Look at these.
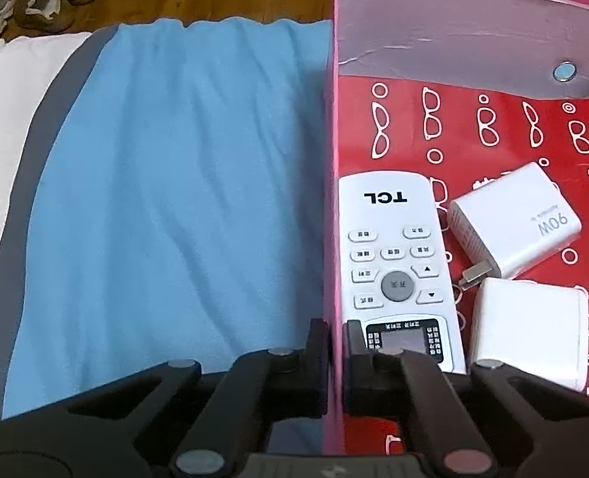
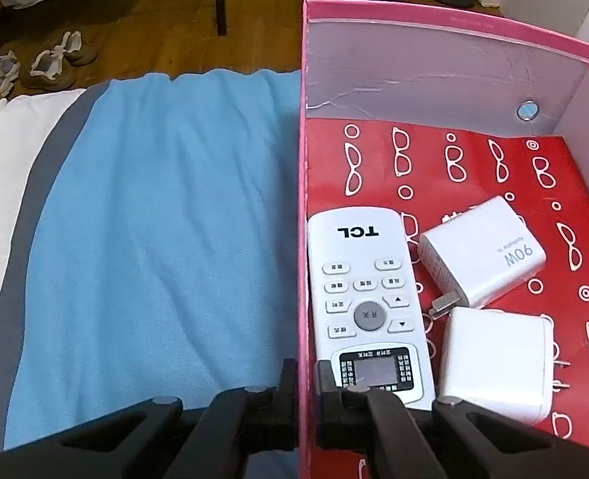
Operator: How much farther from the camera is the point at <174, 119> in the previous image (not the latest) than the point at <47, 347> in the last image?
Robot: 8 cm
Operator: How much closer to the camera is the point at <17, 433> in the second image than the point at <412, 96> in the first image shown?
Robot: 9 cm
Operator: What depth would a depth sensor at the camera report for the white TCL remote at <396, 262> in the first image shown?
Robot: 23 cm
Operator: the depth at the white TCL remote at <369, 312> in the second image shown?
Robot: 21 cm
